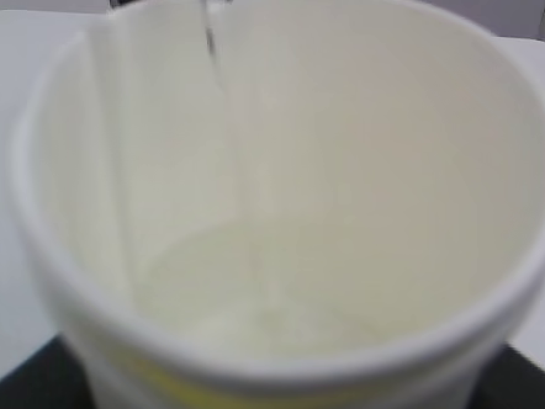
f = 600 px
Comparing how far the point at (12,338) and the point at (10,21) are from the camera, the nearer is the point at (12,338).
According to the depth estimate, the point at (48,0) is 0.708 m from the camera.
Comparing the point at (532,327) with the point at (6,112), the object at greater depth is the point at (6,112).
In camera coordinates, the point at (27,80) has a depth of 0.477 m.
